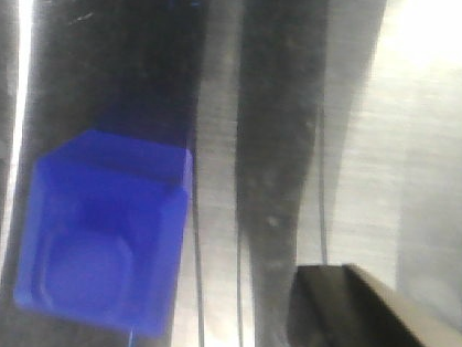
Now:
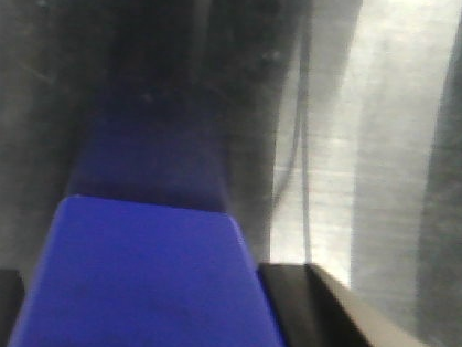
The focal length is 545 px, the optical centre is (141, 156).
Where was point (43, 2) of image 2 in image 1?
[80, 16]
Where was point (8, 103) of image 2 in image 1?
[56, 77]
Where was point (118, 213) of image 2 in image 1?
[120, 142]
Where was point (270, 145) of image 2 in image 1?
[217, 104]
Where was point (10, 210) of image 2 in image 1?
[54, 146]
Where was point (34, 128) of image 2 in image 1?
[71, 93]
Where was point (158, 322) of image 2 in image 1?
[131, 163]
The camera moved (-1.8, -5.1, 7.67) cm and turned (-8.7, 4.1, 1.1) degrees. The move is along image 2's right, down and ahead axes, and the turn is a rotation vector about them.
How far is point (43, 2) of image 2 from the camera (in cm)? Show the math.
Same point in image 1: (80, 16)
Lens distortion: small
With the camera's turn undone = (80, 16) rotated by (8.7, -4.1, -1.1) degrees = (32, -77)
Shift in y = -77 - 2 = -79 px
Pixels from centre = -77 - 156 = -233 px
Depth = (focal length * move down - pixels from centre * move ahead) / shift = (545 * (-5.1) - (-233) * 7.67) / (-79) = (-2779.5 - (-1787.11)) / (-79) = -992.39 / (-79) = 12.6 cm
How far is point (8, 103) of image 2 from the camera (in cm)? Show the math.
Same point in image 1: (56, 77)
Lens distortion: small
With the camera's turn undone = (56, 77) rotated by (8.7, -4.1, -1.1) degrees = (9, -10)
Shift in y = -10 - 103 = -113 px
Pixels from centre = -10 - 156 = -166 px
Depth = (focal length * move down - pixels from centre * move ahead) / shift = (545 * (-5.1) - (-166) * 7.67) / (-113) = (-2779.5 - (-1273.22)) / (-113) = -1506.28 / (-113) = 13.3 cm
